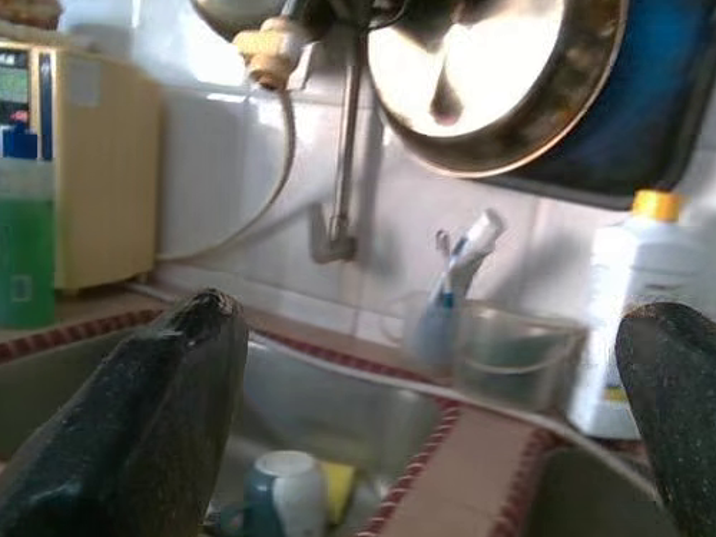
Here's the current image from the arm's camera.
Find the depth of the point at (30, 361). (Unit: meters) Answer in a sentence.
Seen from the camera, the point at (30, 361) lies at a depth of 0.576 meters.
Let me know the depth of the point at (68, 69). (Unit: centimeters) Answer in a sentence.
The range from the camera to the point at (68, 69) is 63.3 centimeters.
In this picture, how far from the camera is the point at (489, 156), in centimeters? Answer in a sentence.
The camera sees the point at (489, 156) at a depth of 56.2 centimeters.
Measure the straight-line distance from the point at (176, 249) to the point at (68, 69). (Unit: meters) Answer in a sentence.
The distance separating the point at (176, 249) and the point at (68, 69) is roughly 0.272 meters.
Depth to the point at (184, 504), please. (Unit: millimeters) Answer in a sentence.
The range from the camera to the point at (184, 504) is 73 millimeters.
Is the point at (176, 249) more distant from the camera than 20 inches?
Yes.
